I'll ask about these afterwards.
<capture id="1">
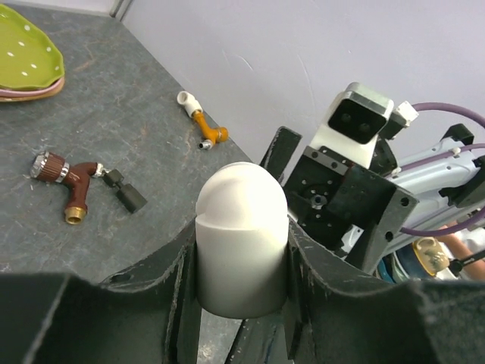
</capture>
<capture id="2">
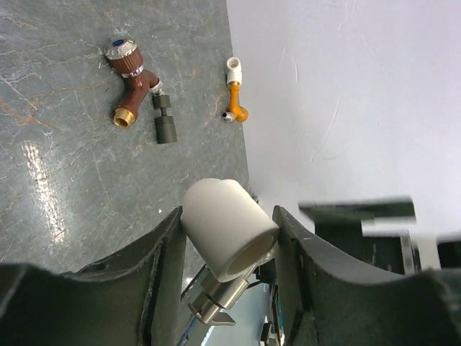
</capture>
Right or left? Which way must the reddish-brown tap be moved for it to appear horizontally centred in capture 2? right
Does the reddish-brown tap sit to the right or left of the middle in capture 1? left
